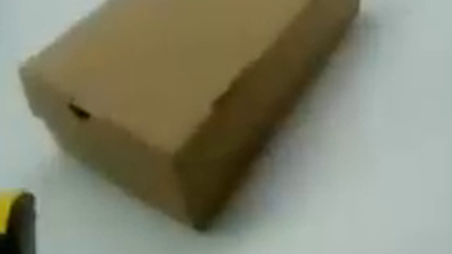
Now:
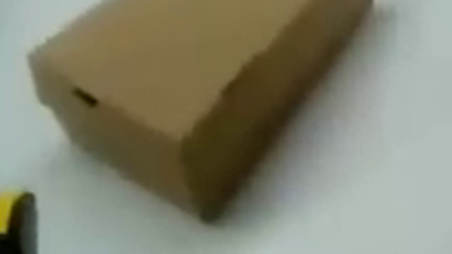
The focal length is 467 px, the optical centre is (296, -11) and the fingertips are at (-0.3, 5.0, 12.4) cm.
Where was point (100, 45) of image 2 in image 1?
[90, 57]
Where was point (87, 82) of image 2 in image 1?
[79, 97]
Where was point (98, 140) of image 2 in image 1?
[91, 151]
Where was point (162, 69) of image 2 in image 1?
[153, 82]
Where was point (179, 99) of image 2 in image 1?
[170, 111]
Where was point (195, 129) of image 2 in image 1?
[187, 141]
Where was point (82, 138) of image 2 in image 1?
[75, 149]
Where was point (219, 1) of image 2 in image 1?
[208, 13]
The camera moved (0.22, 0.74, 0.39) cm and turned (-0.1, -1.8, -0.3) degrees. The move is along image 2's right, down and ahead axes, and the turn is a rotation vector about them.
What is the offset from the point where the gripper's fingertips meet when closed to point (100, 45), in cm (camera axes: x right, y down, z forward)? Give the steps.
Match in image 1: (90, 57)
Lens distortion: too large to triangulate
Depth ≈ 30.4 cm
Right of the camera ≈ -13.7 cm
Down from the camera ≈ 3.9 cm
Offset = (right, down, depth) − fingertips = (-13.7, 3.9, 30.4) − (-0.3, 5.0, 12.4) = (-13.4, -1.1, 18.0) cm
Is that point where the fingertips would close? no
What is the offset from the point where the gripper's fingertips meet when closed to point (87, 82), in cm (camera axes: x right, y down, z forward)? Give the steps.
Match in image 1: (79, 97)
Lens distortion: too large to triangulate
Depth ≈ 27.0 cm
Right of the camera ≈ -13.3 cm
Down from the camera ≈ 5.9 cm
Offset = (right, down, depth) − fingertips = (-13.3, 5.9, 27.0) − (-0.3, 5.0, 12.4) = (-13.0, 0.9, 14.6) cm
Is that point where the fingertips would close? no
